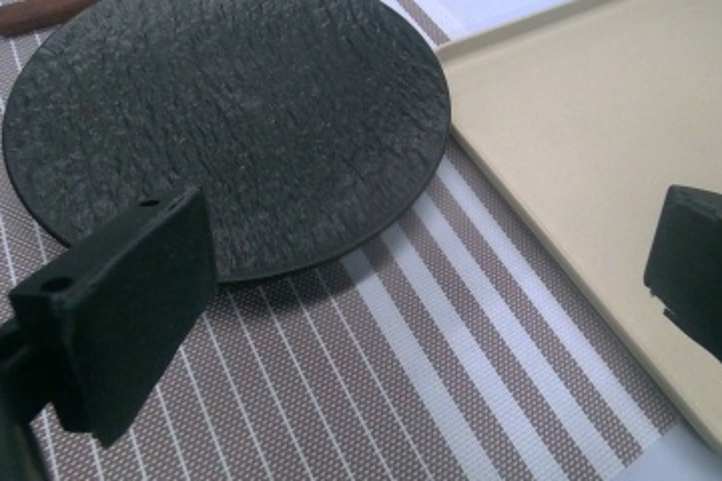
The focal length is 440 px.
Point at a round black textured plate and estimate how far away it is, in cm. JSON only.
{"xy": [271, 103], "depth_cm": 23.5}
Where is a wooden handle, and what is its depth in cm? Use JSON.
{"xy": [9, 21], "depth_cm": 24.4}
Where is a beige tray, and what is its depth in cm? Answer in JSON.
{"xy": [626, 97], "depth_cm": 27.3}
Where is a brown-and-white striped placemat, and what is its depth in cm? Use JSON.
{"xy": [420, 363], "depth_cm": 18.4}
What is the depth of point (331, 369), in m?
0.179
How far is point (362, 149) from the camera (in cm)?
22.1
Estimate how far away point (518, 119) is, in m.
0.254
